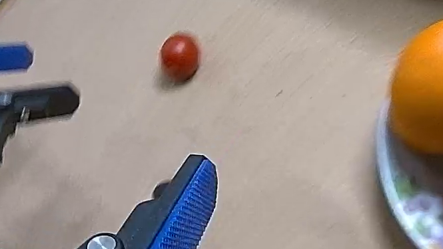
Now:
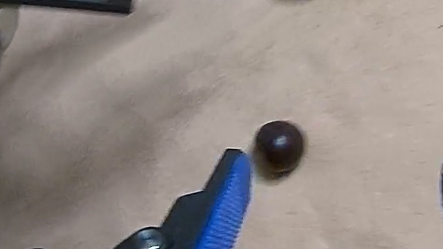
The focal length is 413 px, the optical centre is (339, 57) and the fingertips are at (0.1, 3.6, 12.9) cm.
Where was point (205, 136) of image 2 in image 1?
[121, 199]
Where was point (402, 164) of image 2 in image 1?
[256, 203]
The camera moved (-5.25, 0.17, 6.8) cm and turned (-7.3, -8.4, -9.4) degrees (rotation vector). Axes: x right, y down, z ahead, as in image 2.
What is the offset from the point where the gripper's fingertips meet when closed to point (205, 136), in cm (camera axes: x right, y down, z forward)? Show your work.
Same point in image 1: (121, 199)
Lens distortion: too large to triangulate
Depth by eye ≈ 19.6 cm
Right of the camera ≈ -6.7 cm
Down from the camera ≈ 4.0 cm
From the fingertips = (right, down, depth) - fingertips = (-6.7, 4.0, 19.6) - (0.1, 3.6, 12.9) = (-6.8, 0.4, 6.7) cm
Is that point where the fingertips would close? no
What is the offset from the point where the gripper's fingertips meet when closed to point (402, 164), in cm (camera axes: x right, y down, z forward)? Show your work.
Same point in image 1: (256, 203)
Lens distortion: too large to triangulate
Depth by eye ≈ 17.6 cm
Right of the camera ≈ 2.8 cm
Down from the camera ≈ 4.7 cm
From the fingertips = (right, down, depth) - fingertips = (2.8, 4.7, 17.6) - (0.1, 3.6, 12.9) = (2.7, 1.1, 4.7) cm
Is that point where the fingertips would close? no
